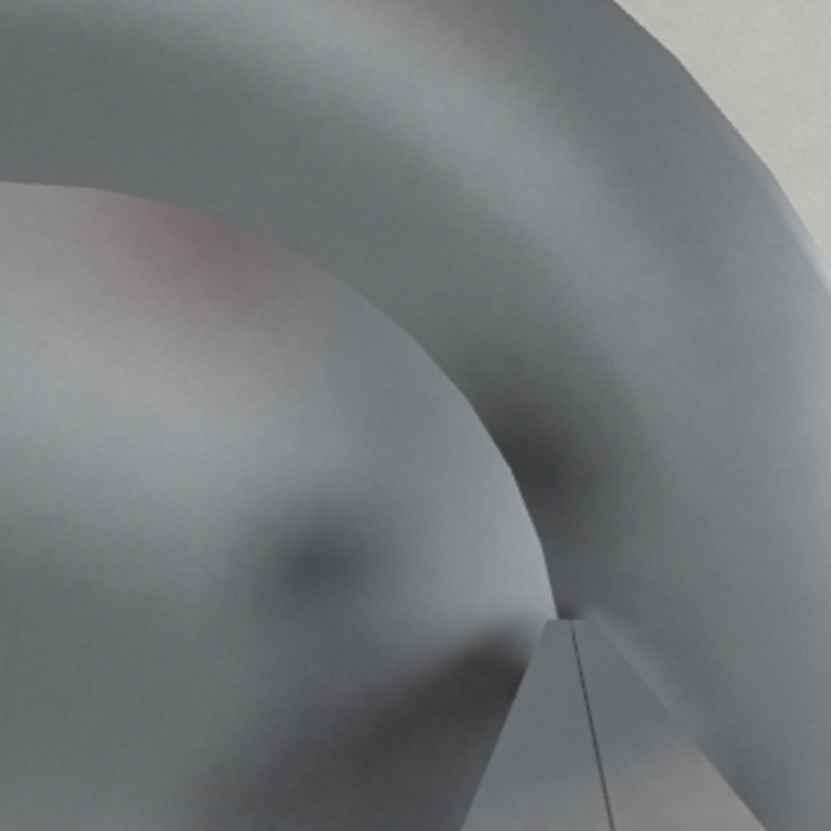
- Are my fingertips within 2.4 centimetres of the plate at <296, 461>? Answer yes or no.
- no
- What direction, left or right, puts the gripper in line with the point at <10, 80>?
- left
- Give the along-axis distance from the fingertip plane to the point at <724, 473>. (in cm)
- 1.4 centimetres
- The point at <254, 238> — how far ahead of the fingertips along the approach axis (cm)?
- 2.6 centimetres
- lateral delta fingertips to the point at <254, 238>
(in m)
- 0.045 metres to the left
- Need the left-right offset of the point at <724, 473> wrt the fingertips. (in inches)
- 0.9 inches to the right
